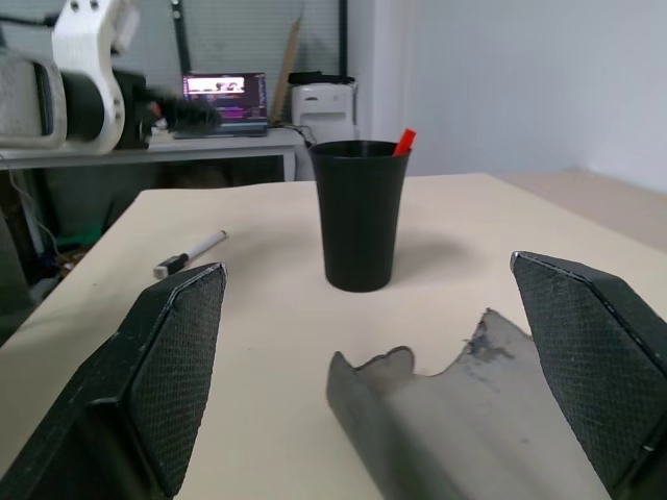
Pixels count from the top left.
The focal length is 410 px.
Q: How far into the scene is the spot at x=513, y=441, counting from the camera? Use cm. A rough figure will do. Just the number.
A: 21
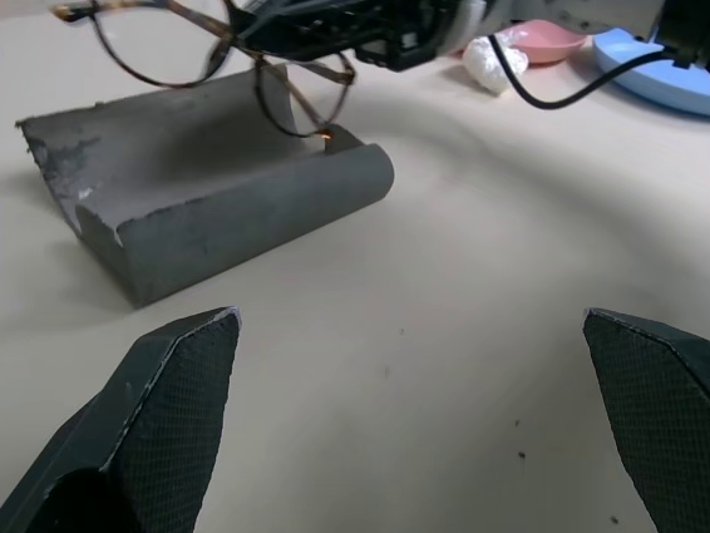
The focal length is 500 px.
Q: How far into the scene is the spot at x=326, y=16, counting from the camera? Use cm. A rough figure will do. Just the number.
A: 21
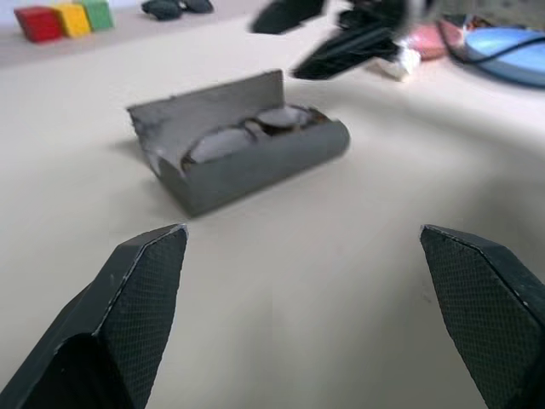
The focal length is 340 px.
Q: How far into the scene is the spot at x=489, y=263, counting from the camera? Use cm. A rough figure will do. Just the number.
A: 7
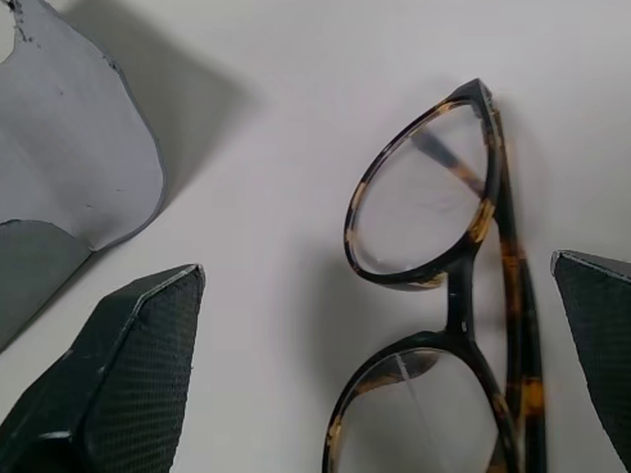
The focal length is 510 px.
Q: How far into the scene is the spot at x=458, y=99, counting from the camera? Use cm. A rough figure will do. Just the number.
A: 15
